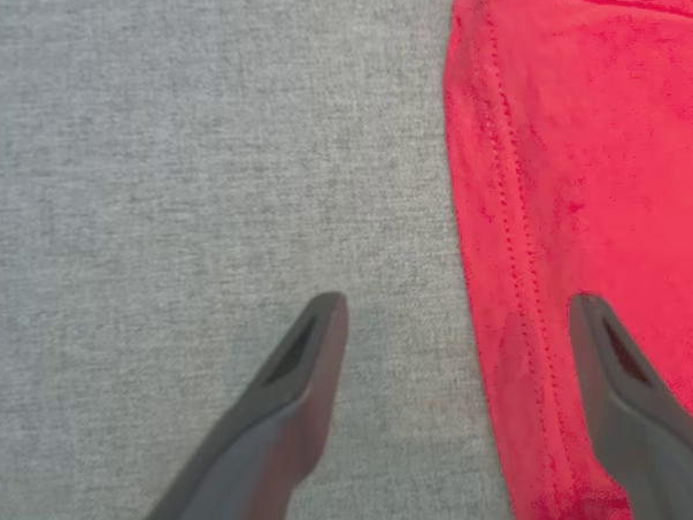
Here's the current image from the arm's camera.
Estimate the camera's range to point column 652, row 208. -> Around 13.2 cm.
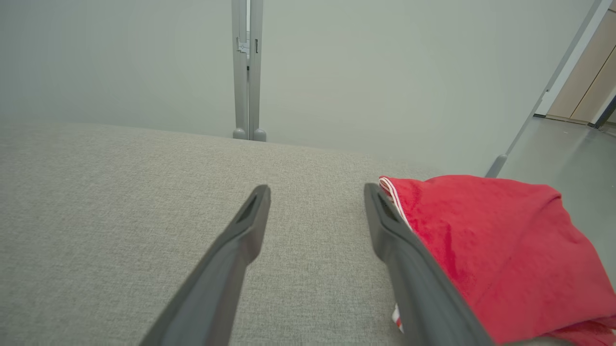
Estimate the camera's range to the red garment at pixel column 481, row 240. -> Around 20.7 cm.
